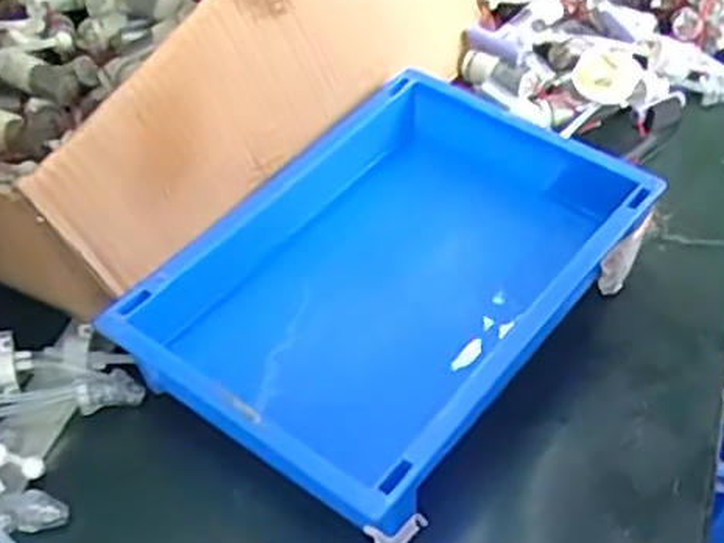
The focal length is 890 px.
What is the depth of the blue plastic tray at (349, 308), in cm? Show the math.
Edges: (489, 103), (239, 445)
True size ≈ 28.1 cm
Apparent size = √((489 - 239)² + (445 - 103)²) = 424 px
Depth = focal length × true size / apparent size = 890 × 28.1 / 424 = 59.0 cm
